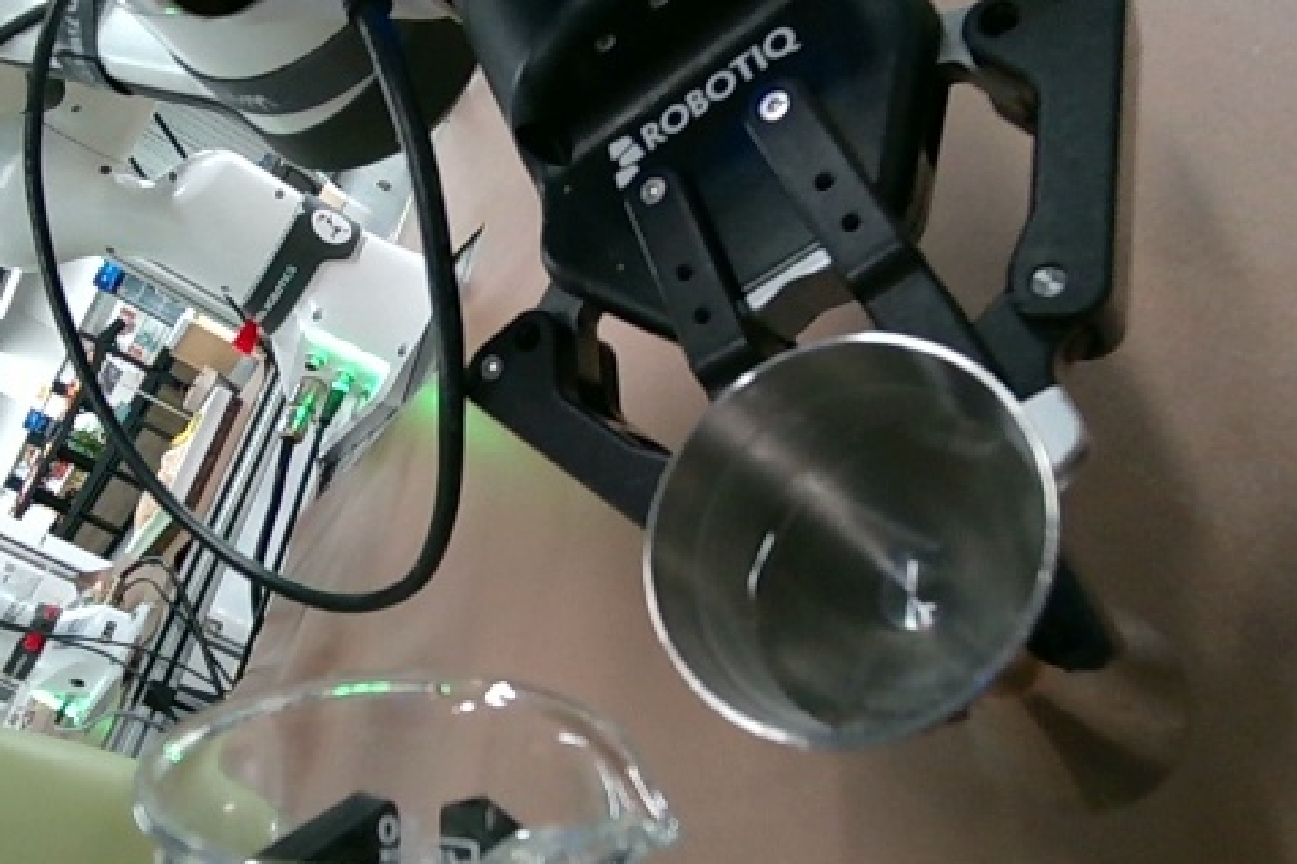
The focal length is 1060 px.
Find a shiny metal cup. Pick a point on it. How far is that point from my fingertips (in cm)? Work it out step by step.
Where the fingertips would meet: pixel (431, 827), depth ≈ 16.4 cm
Shiny metal cup: pixel (854, 519), depth ≈ 16.7 cm
Ahead = object depth - fingertip depth = 16.7 - 16.4 = 0.3 cm
Right of the fingertips ≈ 6.7 cm
Down from the fingertips ≈ -4.8 cm
Straight-line distance = sqrt(ahead^2 + right^2 + down^2) = sqrt(0.3^2 + 6.7^2 + (-4.8)^2) = 8.2 cm
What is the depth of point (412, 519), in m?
0.716
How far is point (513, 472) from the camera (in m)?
0.598
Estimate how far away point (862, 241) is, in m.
0.180
